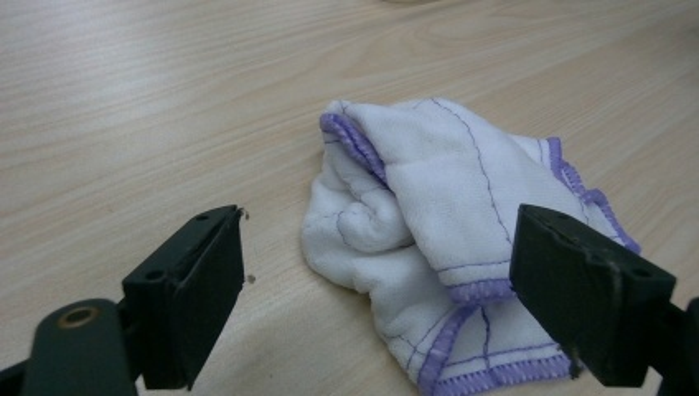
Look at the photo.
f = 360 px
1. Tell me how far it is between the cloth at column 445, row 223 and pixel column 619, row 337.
about 0.064m
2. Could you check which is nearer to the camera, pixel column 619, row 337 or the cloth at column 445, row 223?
pixel column 619, row 337
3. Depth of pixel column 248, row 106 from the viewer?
about 0.189m
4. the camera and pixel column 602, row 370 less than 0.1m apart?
yes
